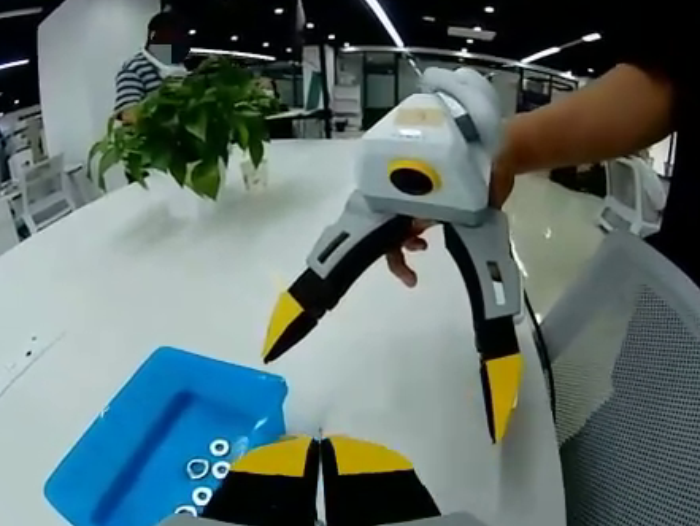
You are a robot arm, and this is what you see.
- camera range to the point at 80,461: 14.2 centimeters.
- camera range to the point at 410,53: 524.8 centimeters.
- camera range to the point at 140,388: 21.3 centimeters.
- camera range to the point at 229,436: 22.7 centimeters.
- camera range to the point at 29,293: 39.1 centimeters.
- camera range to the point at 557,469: 19.4 centimeters.
